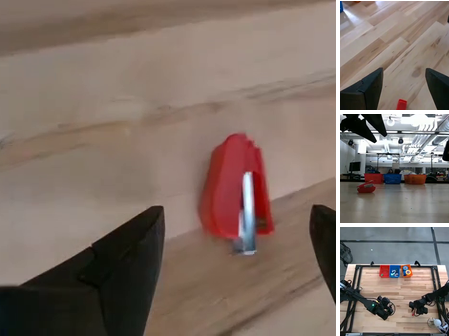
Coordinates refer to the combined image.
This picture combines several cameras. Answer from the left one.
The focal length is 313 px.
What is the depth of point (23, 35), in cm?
12.9
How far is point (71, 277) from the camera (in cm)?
6.1
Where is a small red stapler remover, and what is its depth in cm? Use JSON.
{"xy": [234, 195], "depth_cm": 11.6}
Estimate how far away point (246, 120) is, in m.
0.146
